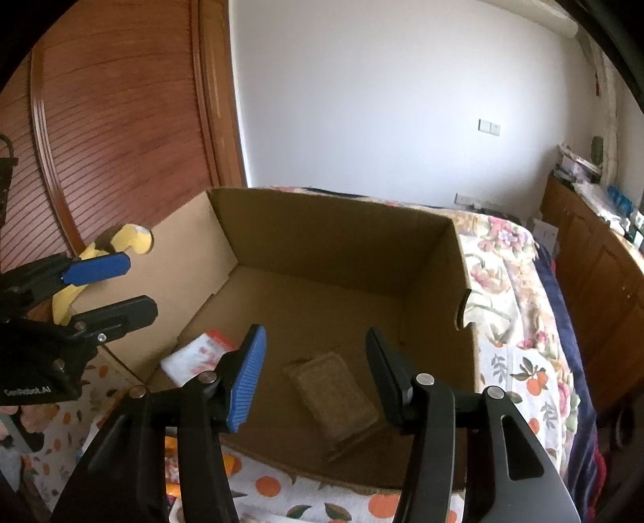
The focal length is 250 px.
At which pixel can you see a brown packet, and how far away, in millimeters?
[334,396], 197 millimeters

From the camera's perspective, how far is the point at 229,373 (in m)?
0.08

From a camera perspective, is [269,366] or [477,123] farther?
[477,123]

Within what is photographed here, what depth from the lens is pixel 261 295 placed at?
12.48 inches

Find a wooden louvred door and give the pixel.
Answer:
(121,120)

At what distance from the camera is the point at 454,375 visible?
4.64 inches

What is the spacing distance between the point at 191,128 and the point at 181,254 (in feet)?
2.79

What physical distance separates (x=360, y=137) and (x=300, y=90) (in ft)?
1.92

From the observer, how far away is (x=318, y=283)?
330mm

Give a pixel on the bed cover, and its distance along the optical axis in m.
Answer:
[519,322], 0.529 m

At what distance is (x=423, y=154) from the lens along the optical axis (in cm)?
152.3

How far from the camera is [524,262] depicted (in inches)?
28.22

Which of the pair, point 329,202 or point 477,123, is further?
point 477,123

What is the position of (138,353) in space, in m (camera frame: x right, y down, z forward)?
(-0.191, 0.093, 0.205)

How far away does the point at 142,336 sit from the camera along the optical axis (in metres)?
0.21

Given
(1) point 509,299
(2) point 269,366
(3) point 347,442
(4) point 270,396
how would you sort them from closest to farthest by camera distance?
1. (3) point 347,442
2. (4) point 270,396
3. (2) point 269,366
4. (1) point 509,299

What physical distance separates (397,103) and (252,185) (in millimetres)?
1463

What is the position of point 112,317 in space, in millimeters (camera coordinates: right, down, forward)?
(-106, 26, 94)

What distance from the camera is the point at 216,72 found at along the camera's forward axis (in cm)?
130.8

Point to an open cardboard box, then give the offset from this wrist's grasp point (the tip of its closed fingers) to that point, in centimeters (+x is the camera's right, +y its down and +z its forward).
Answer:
[338, 229], offset (2.4, -7.7, 14.1)

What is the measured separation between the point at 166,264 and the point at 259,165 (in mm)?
2030
